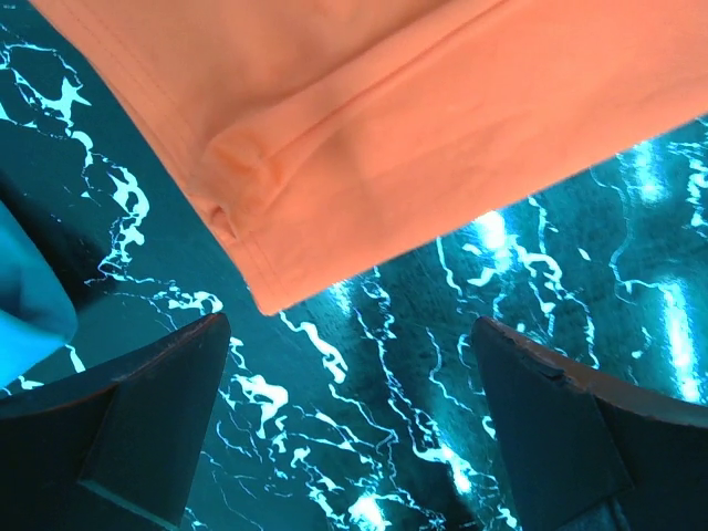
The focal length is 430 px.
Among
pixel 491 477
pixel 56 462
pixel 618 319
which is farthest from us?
pixel 491 477

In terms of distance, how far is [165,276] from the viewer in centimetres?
24.7

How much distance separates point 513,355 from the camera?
0.367 feet

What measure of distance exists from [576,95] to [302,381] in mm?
230

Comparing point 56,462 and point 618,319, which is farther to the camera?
point 618,319

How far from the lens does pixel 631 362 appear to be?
0.298 metres

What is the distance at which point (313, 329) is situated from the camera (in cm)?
26.9

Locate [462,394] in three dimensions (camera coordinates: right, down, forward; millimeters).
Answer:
(75, 87, 301)

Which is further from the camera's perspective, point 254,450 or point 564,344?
point 254,450

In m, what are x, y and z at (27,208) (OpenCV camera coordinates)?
(-0.173, -0.032, 0.225)

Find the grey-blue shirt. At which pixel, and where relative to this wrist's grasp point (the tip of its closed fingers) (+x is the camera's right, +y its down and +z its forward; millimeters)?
[28, 282], offset (-169, -12, 73)

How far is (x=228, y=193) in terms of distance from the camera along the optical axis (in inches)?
8.70

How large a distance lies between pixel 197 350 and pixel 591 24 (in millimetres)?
224

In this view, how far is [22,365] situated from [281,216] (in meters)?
0.153

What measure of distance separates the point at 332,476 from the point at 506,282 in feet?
0.650

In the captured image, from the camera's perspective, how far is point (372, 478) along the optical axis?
334 mm

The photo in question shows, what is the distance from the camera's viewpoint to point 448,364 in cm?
28.9

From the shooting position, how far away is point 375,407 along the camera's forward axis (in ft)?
0.988
